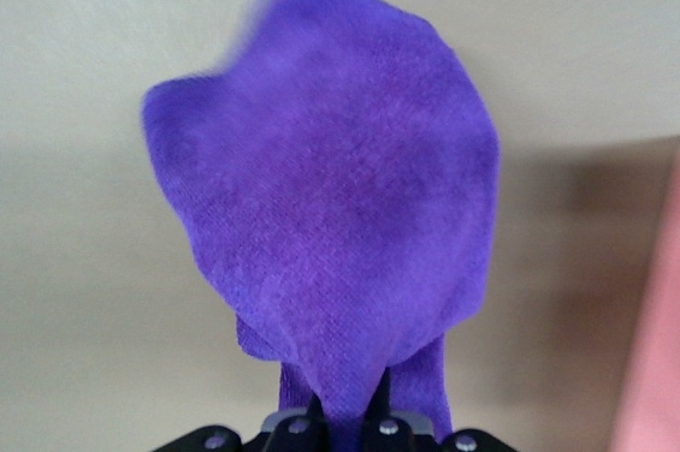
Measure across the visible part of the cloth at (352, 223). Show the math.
Real size ≈ 12.5 cm
Opposite edges: (223, 296), (496, 143)
Size in the image = sqrt((496 - 223)^2 + (296 - 143)^2) = 313 px
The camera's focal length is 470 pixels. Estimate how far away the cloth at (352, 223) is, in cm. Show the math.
Distance = focal length * real size / size in the image = 470 * 12.5 / 313 = 18.8 cm
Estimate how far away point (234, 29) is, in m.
0.225
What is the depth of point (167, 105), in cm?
19.8
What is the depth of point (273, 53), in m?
0.215
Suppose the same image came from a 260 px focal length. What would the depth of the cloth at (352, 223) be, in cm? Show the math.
Distance = focal length * real size / size in the image = 260 * 12.5 / 313 = 10.4 cm
